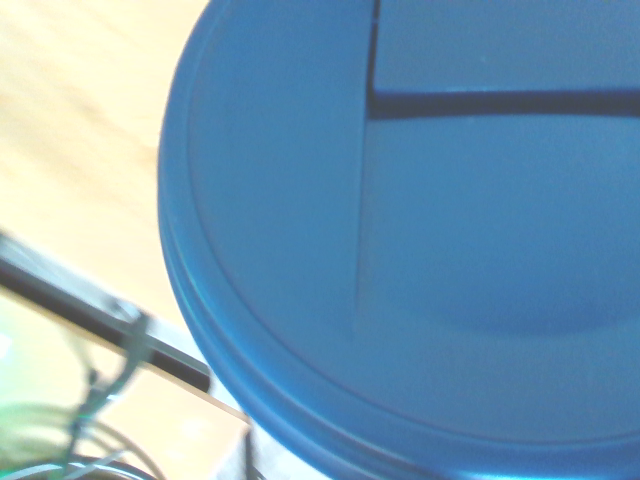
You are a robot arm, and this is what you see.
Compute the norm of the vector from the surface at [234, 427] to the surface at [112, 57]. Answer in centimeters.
About 42.2 centimeters, straight-line.
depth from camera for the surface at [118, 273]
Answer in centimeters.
Maybe 38.7 centimeters.
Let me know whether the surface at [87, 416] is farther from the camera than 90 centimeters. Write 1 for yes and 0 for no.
0
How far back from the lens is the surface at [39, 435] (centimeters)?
59.7 centimeters, roughly.
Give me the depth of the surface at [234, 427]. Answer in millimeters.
It's 632 millimeters away.
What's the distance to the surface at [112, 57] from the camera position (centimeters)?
Its depth is about 33.4 centimeters.
